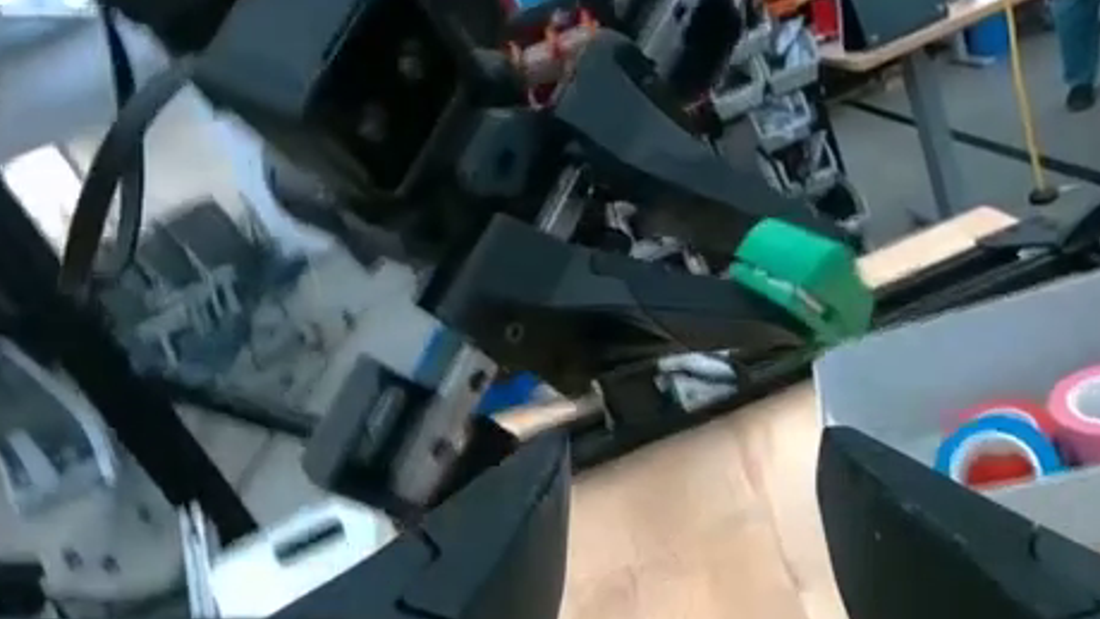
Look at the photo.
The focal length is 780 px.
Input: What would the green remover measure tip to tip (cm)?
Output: about 3.2 cm
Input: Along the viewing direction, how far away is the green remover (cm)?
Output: about 15.4 cm
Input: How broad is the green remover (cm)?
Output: about 1.8 cm
